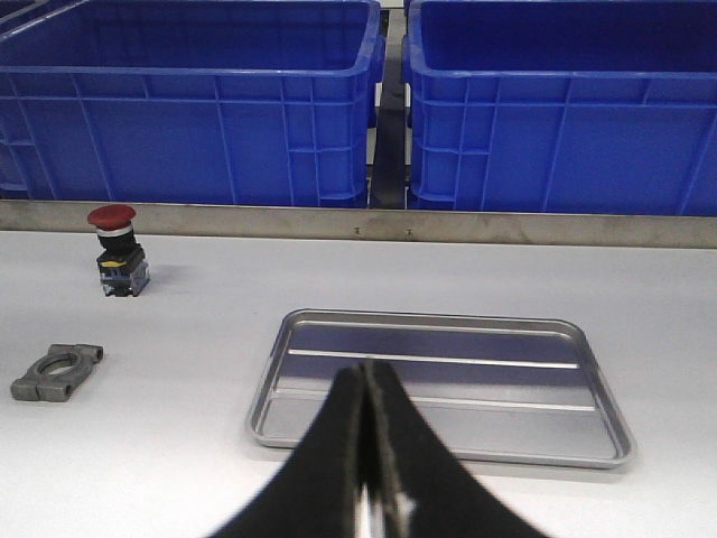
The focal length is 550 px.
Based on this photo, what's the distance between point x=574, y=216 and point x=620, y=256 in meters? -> Roughly 0.059 m.
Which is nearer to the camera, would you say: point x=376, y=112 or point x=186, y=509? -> Going with point x=186, y=509.
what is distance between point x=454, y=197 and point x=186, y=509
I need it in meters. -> Just about 0.370 m.
